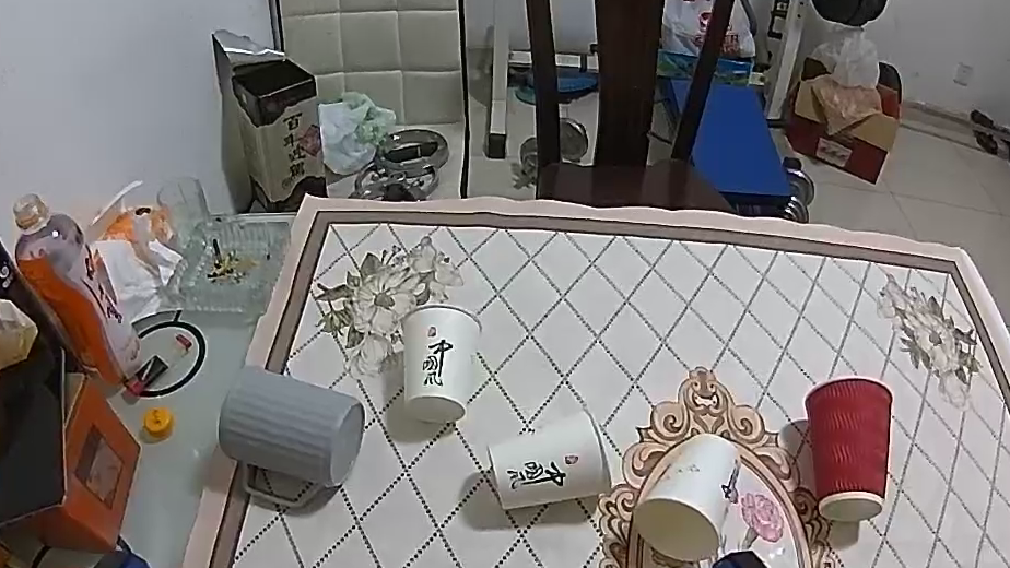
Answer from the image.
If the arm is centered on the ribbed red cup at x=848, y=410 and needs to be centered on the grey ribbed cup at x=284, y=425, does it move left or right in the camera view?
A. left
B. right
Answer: A
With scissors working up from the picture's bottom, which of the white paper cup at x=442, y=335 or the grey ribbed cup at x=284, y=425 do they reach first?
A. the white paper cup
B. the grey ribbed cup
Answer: B
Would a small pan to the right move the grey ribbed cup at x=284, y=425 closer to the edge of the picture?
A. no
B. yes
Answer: B
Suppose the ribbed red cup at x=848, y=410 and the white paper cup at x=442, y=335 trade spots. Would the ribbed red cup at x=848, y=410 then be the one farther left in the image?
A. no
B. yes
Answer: B
